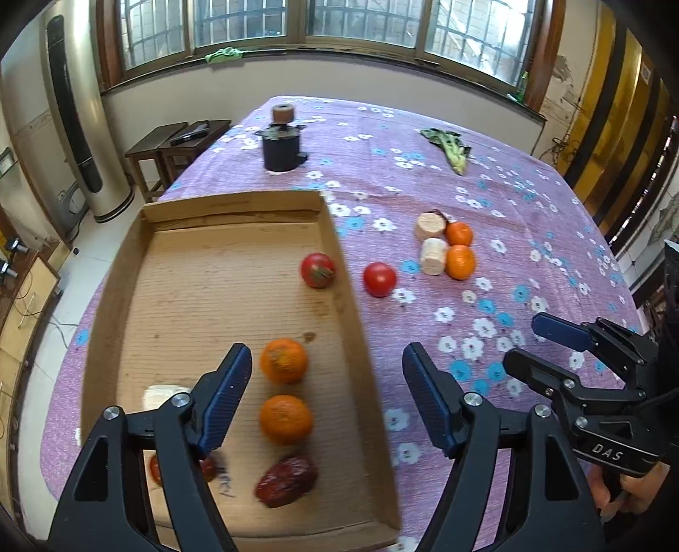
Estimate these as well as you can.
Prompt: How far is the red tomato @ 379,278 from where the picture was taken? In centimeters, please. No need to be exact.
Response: 22cm

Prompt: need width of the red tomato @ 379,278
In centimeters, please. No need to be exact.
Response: 3cm

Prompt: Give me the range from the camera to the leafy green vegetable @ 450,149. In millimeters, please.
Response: 421mm

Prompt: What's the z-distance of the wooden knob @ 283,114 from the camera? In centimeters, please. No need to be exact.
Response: 30cm

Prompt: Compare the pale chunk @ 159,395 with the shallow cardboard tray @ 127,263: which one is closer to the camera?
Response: the pale chunk

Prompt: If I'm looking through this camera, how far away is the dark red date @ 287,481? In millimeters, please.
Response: 119mm

